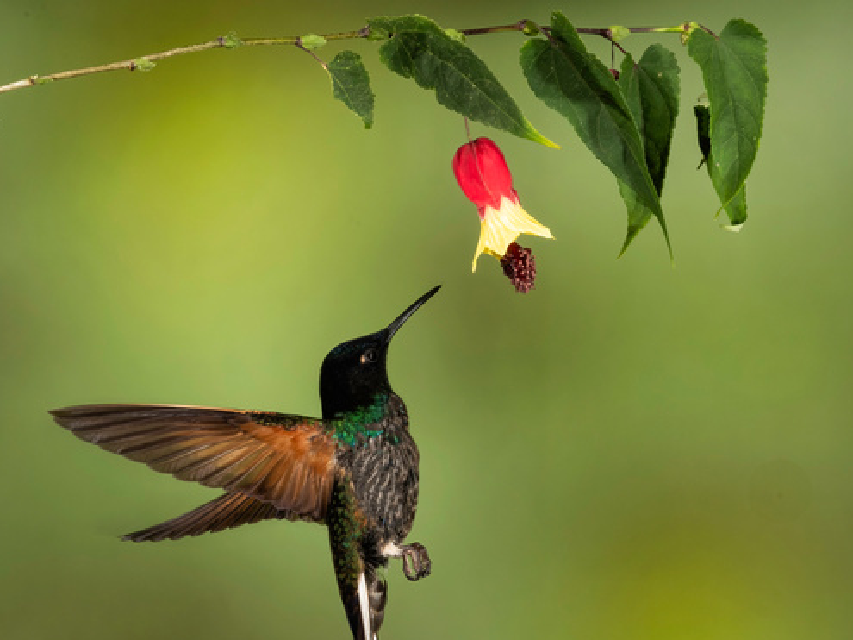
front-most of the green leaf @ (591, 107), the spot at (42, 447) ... The green leaf @ (591, 107)
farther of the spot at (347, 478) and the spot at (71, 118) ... The spot at (71, 118)
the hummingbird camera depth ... 43 cm
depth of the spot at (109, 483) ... 59 cm
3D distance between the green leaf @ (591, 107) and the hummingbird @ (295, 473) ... 13 cm
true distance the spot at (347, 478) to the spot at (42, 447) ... 20 cm
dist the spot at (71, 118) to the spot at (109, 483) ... 14 cm
